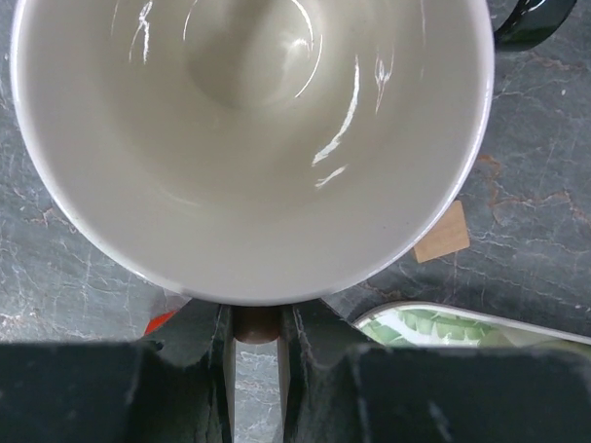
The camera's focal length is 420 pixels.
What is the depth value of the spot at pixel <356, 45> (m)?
0.118 metres from the camera.
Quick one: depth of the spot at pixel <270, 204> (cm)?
Approximately 11.0 centimetres.
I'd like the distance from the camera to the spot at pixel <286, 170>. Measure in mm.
The spot at pixel <286, 170> sits about 119 millimetres away.
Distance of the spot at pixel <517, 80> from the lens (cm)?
19.8 centimetres or so.
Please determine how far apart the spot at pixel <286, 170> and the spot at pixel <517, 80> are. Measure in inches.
About 5.5 inches.
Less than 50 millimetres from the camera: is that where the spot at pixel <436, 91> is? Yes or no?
no
